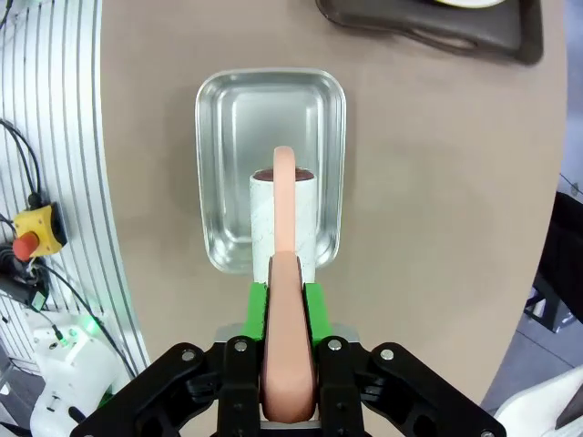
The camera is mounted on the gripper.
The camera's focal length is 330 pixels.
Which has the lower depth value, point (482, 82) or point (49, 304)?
point (482, 82)
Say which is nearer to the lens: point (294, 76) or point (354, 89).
point (294, 76)
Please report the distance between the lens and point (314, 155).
about 32.4 cm
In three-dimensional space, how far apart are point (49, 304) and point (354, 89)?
about 68.3 cm
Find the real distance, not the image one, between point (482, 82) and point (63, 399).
about 78.6 cm
